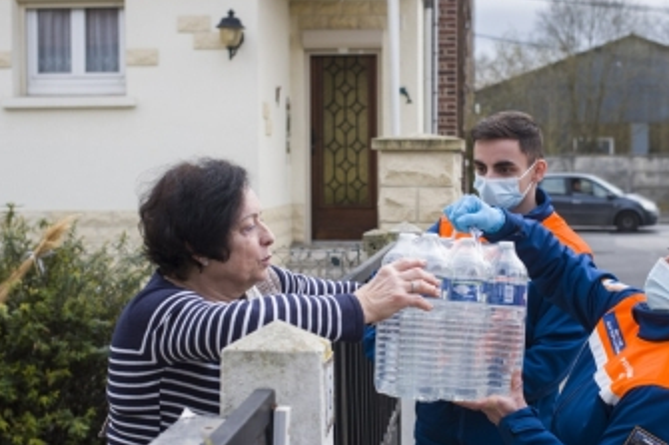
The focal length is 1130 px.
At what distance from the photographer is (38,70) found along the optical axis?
1419 centimetres

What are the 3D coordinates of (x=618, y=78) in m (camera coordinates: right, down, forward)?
(12.53, -6.36, 49.31)

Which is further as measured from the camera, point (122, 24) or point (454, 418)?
point (122, 24)

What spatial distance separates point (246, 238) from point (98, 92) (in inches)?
463

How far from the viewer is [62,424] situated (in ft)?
18.4

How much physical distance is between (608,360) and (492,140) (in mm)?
1407

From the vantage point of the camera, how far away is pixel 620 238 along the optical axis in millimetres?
31233

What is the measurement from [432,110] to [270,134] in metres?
3.36

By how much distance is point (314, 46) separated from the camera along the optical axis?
15884 millimetres

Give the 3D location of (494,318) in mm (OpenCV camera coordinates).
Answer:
(412, 247, 2884)

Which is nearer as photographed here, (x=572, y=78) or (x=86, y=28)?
(x=86, y=28)

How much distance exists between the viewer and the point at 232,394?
7.68ft

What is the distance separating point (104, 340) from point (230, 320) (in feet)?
11.4

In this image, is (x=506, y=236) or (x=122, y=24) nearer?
(x=506, y=236)

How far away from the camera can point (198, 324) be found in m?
2.53

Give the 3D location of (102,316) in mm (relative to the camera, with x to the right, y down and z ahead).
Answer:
(-1200, 487, 5902)

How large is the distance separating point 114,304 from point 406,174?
3574mm

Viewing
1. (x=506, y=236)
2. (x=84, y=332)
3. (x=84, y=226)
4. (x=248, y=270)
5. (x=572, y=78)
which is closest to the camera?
(x=248, y=270)

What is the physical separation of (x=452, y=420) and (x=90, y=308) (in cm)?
272

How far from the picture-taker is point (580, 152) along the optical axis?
157 feet

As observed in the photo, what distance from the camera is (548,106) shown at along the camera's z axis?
4820 centimetres

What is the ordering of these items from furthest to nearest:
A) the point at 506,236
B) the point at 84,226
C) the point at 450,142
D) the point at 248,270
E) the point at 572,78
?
1. the point at 572,78
2. the point at 84,226
3. the point at 450,142
4. the point at 506,236
5. the point at 248,270

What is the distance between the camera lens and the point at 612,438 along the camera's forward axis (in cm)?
253
